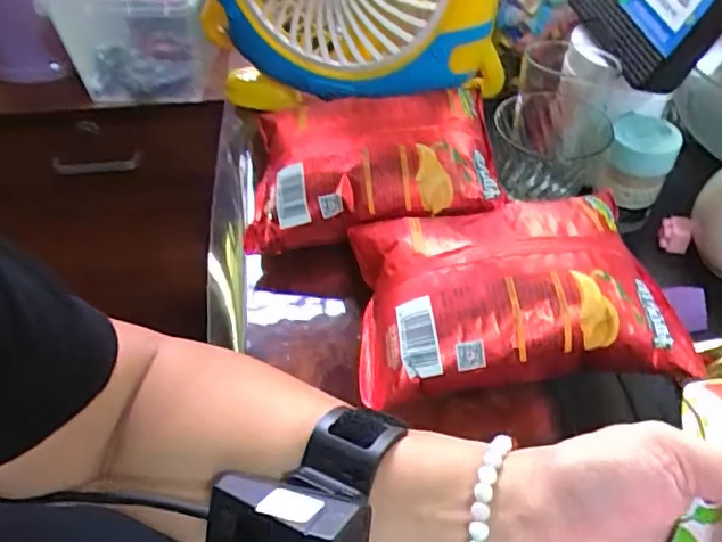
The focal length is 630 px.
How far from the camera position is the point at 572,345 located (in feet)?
1.128

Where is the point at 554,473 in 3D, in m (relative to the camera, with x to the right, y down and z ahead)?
(0.078, 0.082, 0.255)

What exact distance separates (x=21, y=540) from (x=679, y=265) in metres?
0.502

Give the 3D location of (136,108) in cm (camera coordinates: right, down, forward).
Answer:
(-24.5, -17.6, 68.8)

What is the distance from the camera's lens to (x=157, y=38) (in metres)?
0.747

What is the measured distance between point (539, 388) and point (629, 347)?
0.070m

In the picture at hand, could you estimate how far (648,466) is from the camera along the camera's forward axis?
0.243 m

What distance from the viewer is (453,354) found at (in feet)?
1.121

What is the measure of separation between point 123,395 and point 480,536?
0.177 m

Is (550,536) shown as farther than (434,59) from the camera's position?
No

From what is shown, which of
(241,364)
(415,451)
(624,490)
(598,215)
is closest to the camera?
(624,490)

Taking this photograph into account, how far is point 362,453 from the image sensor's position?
0.907 ft

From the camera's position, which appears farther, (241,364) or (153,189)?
(153,189)

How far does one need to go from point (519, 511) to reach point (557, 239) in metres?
0.163

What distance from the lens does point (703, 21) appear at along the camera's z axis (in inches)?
15.30

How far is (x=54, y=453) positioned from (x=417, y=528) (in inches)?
6.55

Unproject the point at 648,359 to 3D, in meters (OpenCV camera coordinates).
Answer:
(0.155, 0.048, 0.341)

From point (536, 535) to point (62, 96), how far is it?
0.659 m

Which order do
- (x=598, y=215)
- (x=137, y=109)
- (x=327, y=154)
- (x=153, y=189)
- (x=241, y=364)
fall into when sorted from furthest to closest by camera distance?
(x=153, y=189), (x=137, y=109), (x=327, y=154), (x=598, y=215), (x=241, y=364)

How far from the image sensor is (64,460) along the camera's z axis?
0.293 metres

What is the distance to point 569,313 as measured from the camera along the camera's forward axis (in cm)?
34.3

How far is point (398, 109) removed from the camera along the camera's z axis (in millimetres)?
434

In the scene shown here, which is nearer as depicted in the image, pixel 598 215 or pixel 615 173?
pixel 598 215
